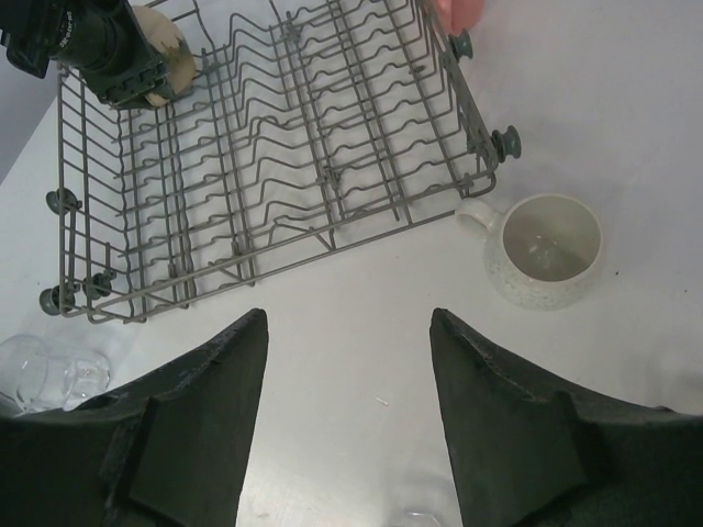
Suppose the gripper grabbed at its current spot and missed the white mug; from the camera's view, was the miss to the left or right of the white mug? left
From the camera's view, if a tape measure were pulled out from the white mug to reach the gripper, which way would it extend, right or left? left
